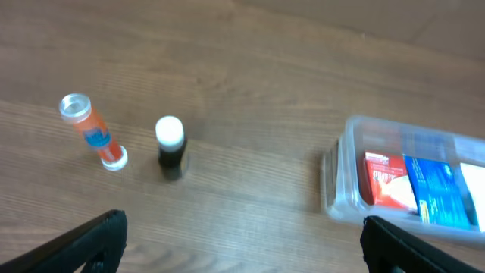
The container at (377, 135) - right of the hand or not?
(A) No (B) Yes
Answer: (B)
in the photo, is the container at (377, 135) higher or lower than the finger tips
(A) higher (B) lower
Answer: (A)
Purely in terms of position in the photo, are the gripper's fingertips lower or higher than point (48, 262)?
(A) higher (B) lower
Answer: (A)
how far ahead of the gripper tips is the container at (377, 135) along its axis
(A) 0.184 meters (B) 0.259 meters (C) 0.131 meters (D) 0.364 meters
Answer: (B)
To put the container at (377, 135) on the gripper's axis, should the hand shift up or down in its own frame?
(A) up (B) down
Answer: (B)
